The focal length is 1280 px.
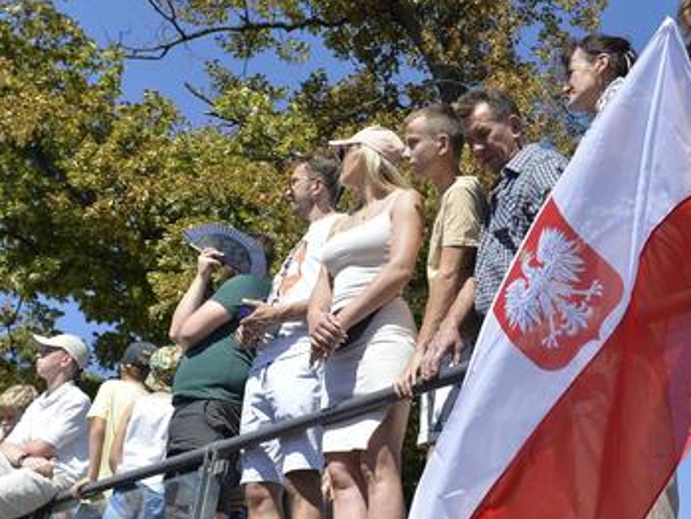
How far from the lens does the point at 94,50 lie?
17.2 m

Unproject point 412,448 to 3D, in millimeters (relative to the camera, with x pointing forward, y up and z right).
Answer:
(13339, -1974, 704)

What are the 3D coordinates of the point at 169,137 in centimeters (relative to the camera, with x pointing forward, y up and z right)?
(1633, 154, -222)

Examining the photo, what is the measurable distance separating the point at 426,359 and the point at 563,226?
124 cm

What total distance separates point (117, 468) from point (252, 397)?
167cm

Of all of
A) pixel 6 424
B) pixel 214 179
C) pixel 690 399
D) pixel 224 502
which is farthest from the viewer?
pixel 214 179

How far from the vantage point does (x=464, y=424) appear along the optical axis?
3.90 meters

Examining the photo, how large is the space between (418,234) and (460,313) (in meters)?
0.49

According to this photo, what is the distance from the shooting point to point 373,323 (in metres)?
5.48

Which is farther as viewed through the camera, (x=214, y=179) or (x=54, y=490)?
(x=214, y=179)

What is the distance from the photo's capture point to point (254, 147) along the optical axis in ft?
52.3

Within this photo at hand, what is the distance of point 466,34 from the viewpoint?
16557 mm

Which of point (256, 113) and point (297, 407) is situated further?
point (256, 113)

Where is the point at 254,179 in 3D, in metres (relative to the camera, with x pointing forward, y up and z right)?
(14.79, 0.92, -1.04)

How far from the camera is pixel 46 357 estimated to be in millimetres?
8185

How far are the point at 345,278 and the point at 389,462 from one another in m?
0.93

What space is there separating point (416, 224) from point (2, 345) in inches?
515

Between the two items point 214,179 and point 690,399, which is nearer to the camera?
point 690,399

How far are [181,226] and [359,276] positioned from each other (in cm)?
943

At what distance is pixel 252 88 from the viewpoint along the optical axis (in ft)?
57.2

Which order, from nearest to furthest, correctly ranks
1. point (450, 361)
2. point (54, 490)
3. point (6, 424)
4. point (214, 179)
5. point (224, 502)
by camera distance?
1. point (450, 361)
2. point (224, 502)
3. point (54, 490)
4. point (6, 424)
5. point (214, 179)

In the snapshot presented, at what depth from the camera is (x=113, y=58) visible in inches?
678

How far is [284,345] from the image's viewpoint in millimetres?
6194
